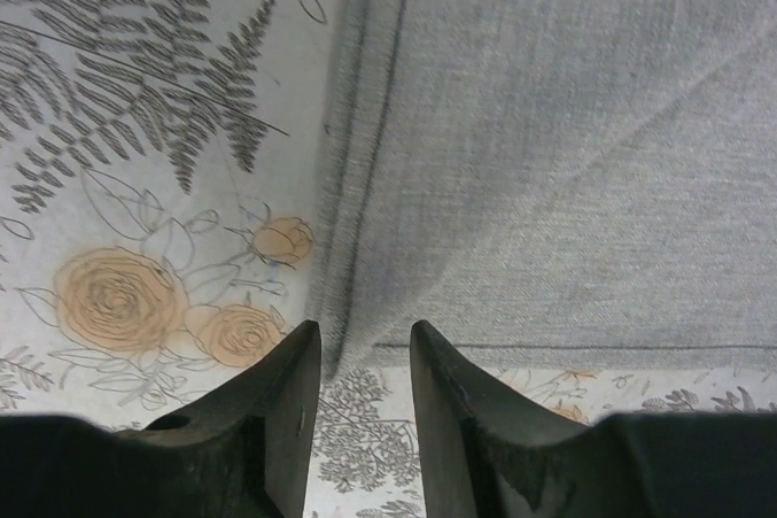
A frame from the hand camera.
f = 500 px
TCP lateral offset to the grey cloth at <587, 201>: 7.7 cm right
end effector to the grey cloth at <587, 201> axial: 4.7 cm
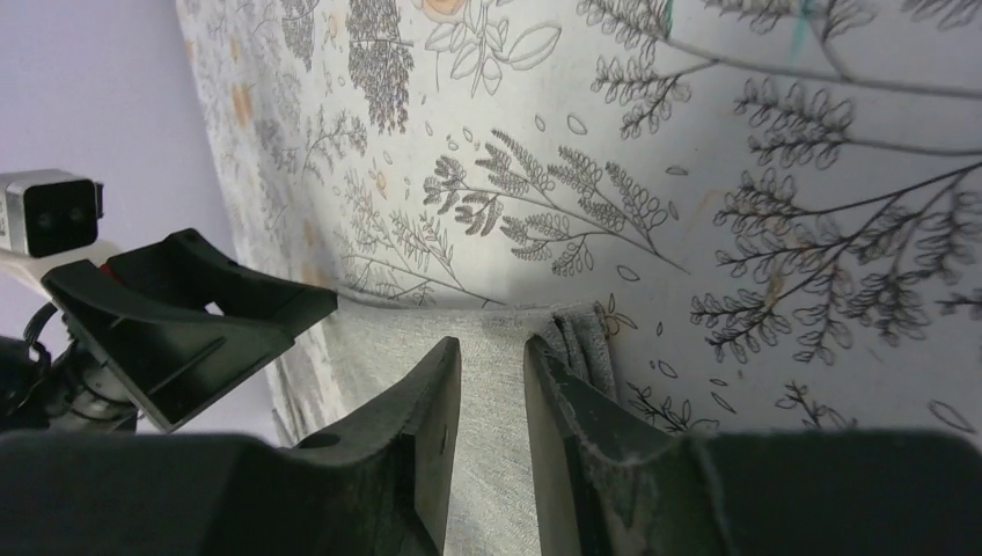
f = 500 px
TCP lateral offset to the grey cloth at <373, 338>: 6.8 cm left
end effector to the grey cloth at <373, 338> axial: 7.6 cm
